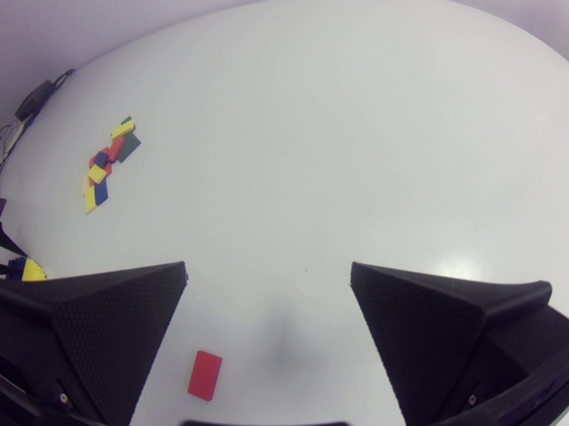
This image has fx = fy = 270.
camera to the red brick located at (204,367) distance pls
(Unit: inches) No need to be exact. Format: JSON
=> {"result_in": 7}
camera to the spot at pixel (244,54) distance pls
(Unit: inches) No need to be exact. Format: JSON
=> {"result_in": 15}
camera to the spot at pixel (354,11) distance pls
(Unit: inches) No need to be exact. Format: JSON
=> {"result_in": 15}
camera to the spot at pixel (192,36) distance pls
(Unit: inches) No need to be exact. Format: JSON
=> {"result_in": 19}
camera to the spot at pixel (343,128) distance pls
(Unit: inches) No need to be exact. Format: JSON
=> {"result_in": 11}
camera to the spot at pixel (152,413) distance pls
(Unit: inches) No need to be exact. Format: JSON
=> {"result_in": 7}
